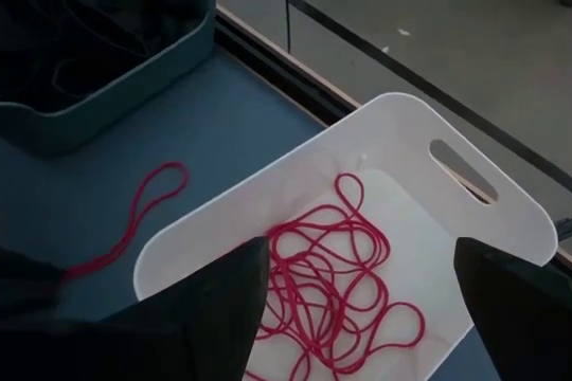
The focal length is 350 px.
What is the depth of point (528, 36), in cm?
179.4
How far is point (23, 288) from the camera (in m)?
0.203
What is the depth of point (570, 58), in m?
1.763
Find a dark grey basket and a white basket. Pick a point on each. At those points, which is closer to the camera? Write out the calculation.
Dark grey basket: pixel (47, 133), depth ≈ 23.5 cm
White basket: pixel (421, 206), depth ≈ 27.5 cm
Comparison: 23.5 < 27.5
Answer: dark grey basket
